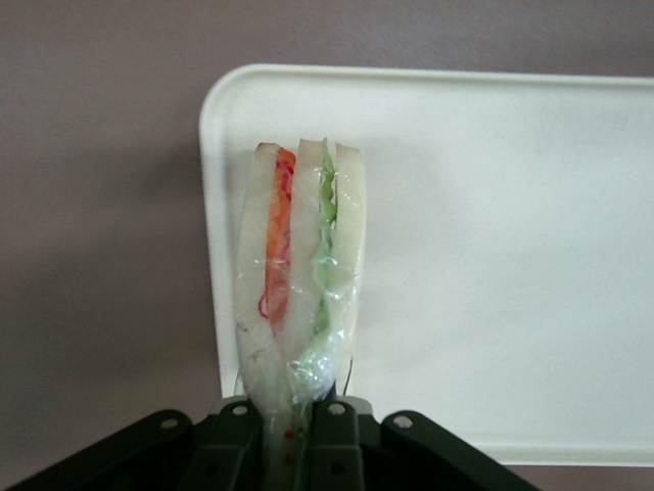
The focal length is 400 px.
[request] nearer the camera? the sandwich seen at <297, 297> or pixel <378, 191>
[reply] the sandwich seen at <297, 297>
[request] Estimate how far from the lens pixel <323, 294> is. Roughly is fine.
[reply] around 5in
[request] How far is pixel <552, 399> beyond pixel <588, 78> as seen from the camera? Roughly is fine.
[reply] around 3in
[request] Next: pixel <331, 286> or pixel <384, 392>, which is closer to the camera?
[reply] pixel <331, 286>
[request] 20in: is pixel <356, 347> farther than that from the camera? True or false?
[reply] false
